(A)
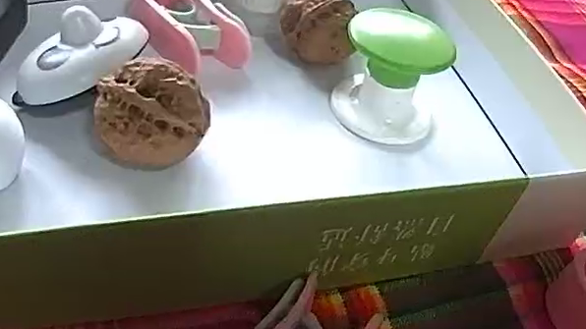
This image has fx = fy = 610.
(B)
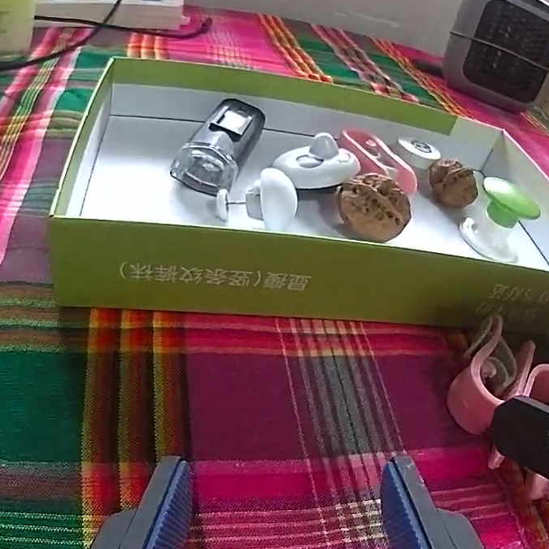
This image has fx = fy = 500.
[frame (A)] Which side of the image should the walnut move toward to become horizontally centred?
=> right
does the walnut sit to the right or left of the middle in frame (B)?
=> right
